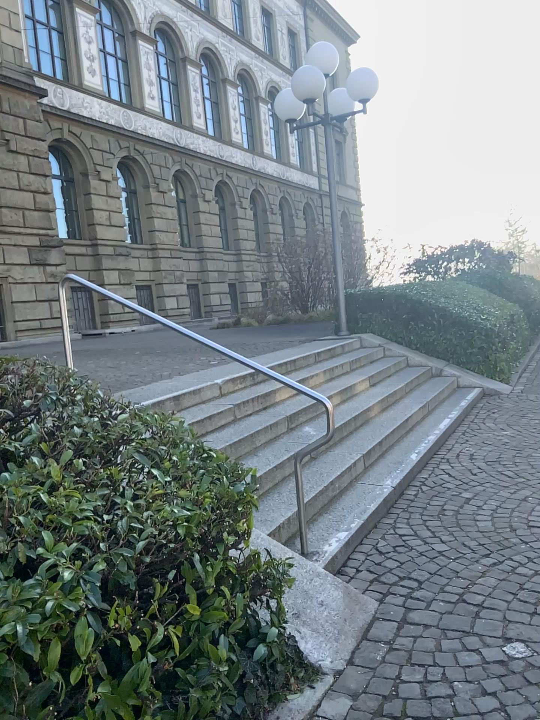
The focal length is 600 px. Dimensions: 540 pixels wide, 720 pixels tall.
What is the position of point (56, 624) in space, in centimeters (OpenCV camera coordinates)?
(-55, 71, 157)

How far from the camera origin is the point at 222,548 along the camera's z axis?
221cm

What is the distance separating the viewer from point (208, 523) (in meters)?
2.21

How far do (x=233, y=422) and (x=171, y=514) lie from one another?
2.72 m

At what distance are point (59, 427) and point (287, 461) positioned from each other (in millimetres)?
2207

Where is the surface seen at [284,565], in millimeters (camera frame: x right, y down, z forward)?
(64, 896, 2521)

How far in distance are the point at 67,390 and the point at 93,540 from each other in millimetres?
1015

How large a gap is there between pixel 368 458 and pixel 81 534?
3438 millimetres

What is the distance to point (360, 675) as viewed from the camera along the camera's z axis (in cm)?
246

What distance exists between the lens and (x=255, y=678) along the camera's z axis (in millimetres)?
2223

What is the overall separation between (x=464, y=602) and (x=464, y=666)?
50 cm

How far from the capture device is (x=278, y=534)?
3416 mm

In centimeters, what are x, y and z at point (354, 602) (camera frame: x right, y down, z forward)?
(43, 125, 301)

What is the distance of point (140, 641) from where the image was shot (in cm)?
187

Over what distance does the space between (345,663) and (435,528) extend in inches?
57.7

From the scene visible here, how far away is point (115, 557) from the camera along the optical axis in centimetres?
180

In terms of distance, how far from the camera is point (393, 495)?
4.37 metres

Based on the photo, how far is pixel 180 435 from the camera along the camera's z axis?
2588mm
